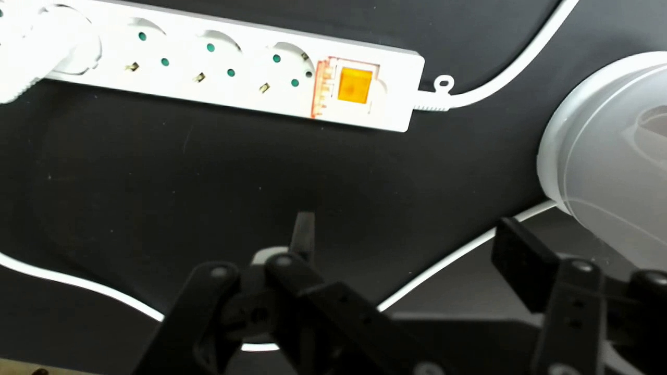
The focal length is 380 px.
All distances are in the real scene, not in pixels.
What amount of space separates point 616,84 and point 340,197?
0.689ft

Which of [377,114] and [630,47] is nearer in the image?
[377,114]

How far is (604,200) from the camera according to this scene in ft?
0.793

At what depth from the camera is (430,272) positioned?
0.347m

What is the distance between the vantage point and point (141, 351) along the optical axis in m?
0.391

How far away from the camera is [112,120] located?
0.284 metres

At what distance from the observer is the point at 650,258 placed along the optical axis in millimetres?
215

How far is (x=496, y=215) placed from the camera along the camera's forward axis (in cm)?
33.0

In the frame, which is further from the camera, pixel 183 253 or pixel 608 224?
pixel 183 253

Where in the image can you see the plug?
(51, 47)

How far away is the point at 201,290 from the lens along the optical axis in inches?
4.03

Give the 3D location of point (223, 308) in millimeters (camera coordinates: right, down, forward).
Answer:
(-29, 31, 100)

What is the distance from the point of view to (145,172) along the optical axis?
304 millimetres

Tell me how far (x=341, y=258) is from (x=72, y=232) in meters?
0.232

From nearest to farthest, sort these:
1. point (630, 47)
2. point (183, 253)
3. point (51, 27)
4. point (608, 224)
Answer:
point (51, 27) → point (608, 224) → point (630, 47) → point (183, 253)

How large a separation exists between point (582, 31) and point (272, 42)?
21.2 cm

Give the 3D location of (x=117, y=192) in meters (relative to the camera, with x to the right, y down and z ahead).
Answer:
(-0.178, 0.003, 0.311)

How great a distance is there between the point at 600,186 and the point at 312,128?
19.7cm
